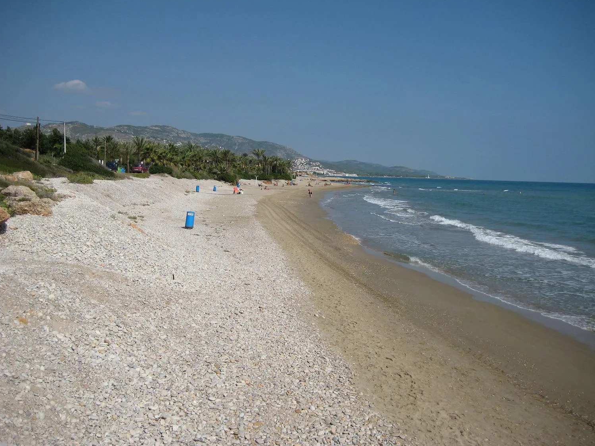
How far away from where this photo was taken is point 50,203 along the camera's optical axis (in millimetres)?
12985

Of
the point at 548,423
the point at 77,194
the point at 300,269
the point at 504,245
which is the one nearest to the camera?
the point at 548,423

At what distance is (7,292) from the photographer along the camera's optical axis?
21.5 ft

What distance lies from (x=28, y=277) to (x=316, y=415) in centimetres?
594

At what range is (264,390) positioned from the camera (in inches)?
228

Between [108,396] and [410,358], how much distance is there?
17.0 ft

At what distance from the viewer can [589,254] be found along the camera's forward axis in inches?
735

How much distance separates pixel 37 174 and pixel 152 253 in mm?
17429

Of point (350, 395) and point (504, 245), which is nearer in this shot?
point (350, 395)

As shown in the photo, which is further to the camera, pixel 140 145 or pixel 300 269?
pixel 140 145

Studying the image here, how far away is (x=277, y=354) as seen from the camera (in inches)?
273

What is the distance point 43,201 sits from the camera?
1219cm

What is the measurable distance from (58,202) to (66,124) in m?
41.2

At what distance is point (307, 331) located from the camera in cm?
816

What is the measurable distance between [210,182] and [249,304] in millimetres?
51671

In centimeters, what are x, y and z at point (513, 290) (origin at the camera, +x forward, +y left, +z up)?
(1230, -684, -214)

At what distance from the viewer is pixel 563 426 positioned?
5.66m

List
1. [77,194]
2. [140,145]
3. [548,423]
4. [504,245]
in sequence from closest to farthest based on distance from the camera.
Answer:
[548,423], [77,194], [504,245], [140,145]

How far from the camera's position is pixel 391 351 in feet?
25.0

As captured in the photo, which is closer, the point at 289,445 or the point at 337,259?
the point at 289,445

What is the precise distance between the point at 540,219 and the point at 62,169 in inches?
1554

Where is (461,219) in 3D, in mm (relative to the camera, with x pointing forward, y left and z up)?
(32871, -13809, 260)

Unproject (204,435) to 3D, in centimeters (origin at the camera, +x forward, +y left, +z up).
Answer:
(470, 112, -256)
